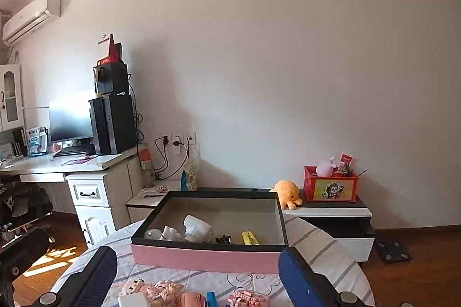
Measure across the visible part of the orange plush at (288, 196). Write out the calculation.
Real span ≈ 18.7 cm
Endpoints: (279, 180), (296, 209)
Span in pixels = sqrt((296 - 279)^2 + (209 - 180)^2) = 34 px
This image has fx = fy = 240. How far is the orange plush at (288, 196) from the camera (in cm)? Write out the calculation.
Depth = focal length * real span / span in pixels = 240 * 18.7 / 34 = 132.0 cm
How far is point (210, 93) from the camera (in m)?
1.46
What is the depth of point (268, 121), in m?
1.43
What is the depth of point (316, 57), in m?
1.20
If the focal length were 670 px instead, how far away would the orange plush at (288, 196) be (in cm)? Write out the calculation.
Depth = focal length * real span / span in pixels = 670 * 18.7 / 34 = 368.5 cm
